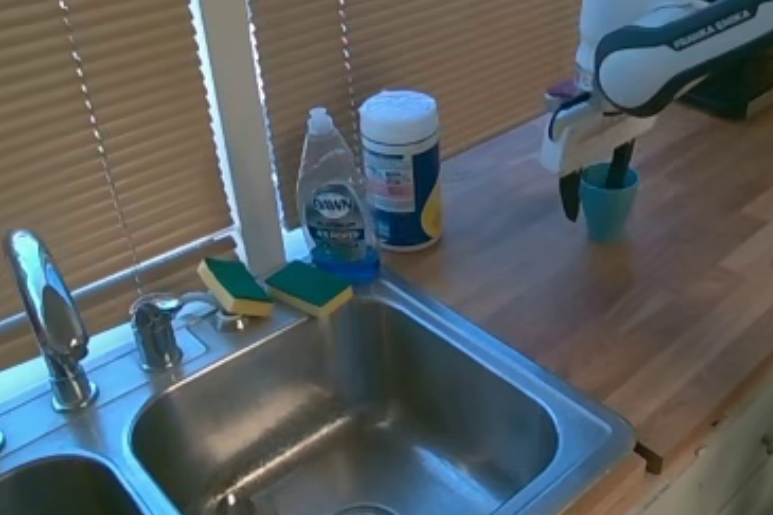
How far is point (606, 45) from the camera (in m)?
0.897
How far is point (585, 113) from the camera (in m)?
1.037
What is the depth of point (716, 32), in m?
0.818
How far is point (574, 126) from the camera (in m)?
1.026
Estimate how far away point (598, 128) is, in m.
1.068
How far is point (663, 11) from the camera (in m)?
0.933
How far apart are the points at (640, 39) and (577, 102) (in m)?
0.174
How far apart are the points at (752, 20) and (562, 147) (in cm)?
30.0
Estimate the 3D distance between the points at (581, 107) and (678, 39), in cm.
21.8
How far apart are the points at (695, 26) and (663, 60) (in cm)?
4.8
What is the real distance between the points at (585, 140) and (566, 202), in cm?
11.1
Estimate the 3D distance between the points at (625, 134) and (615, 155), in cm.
5.5
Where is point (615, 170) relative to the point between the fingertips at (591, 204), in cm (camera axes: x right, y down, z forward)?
3.2, -4.7, -0.1
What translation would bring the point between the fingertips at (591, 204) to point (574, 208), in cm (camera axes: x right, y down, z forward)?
-2.9, 0.5, -4.8
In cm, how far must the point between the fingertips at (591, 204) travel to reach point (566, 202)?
5.7
